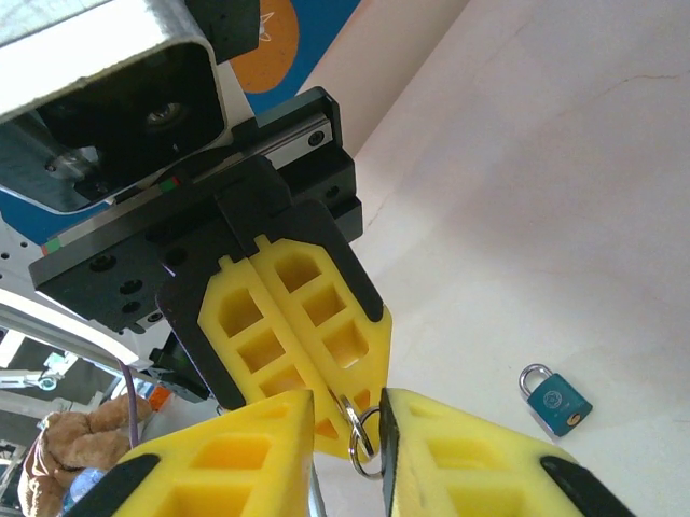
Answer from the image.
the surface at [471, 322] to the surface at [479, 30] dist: 17.5 inches
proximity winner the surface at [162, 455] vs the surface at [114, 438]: the surface at [162, 455]
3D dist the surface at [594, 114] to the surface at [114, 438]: 32.5 inches
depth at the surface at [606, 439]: 8.2 inches
